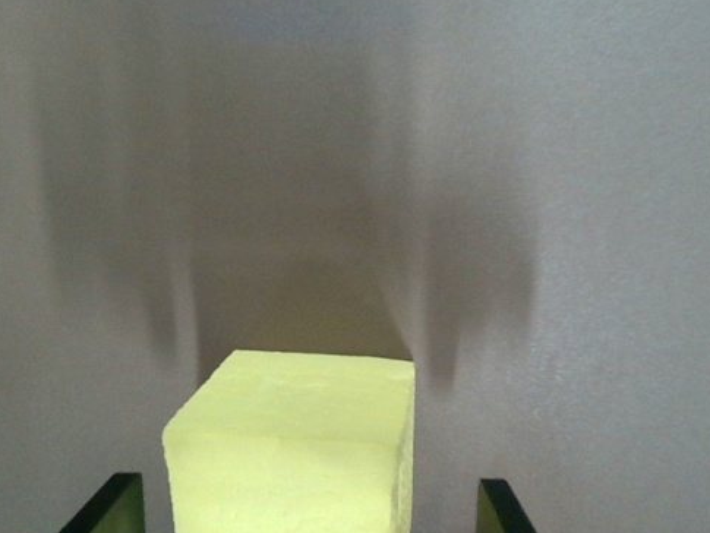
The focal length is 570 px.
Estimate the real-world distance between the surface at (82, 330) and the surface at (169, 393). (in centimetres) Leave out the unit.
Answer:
3.8
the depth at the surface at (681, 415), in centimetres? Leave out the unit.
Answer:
17.9
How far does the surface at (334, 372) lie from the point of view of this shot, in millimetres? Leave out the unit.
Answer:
174
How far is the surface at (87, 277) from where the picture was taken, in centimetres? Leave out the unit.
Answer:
19.6
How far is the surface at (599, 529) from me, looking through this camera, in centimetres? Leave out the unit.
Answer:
19.1
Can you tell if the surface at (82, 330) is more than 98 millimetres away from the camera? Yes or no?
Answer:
yes
